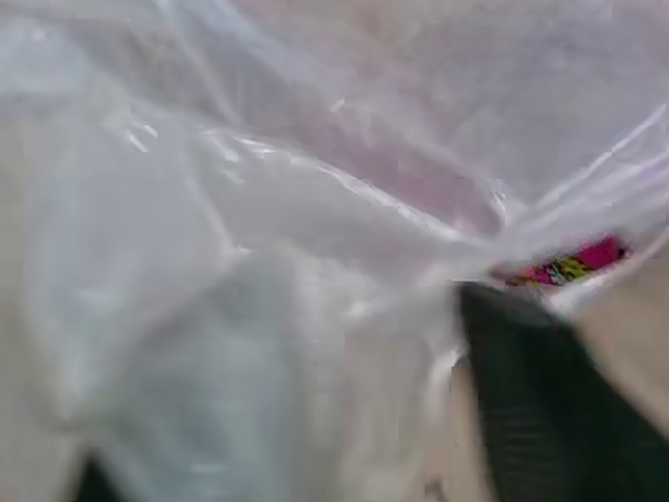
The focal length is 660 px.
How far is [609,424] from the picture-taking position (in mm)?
69

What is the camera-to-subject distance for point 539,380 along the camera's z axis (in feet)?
0.25

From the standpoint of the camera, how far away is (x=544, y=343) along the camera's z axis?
3.09 inches

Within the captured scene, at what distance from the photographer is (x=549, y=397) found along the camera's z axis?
74mm

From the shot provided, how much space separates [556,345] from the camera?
0.08m

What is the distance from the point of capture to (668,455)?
0.07 meters
